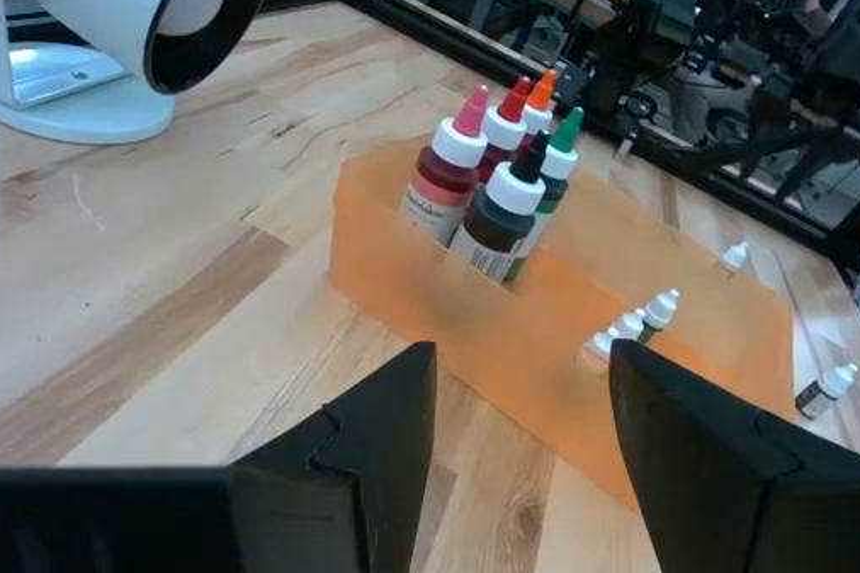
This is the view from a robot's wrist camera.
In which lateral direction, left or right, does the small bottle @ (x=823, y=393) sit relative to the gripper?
Right
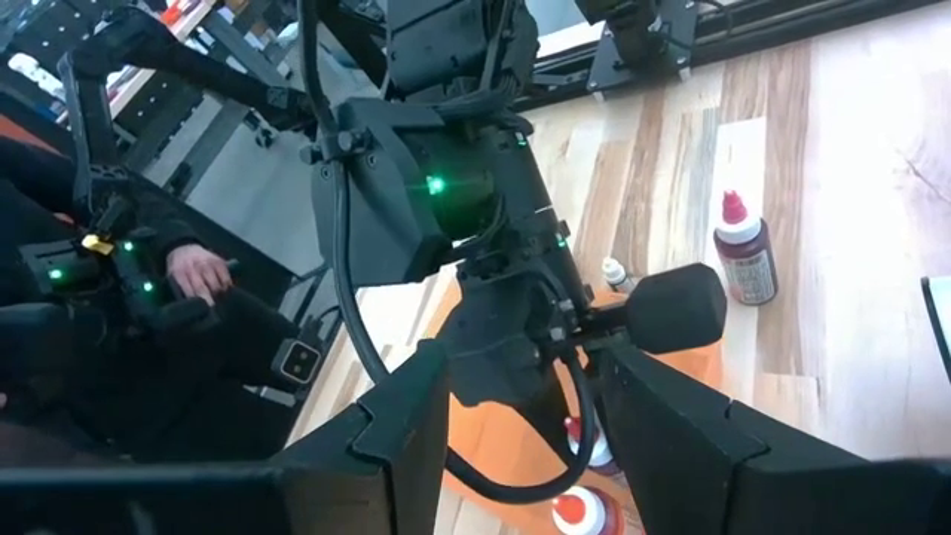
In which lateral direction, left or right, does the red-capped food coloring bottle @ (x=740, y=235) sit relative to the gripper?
Right
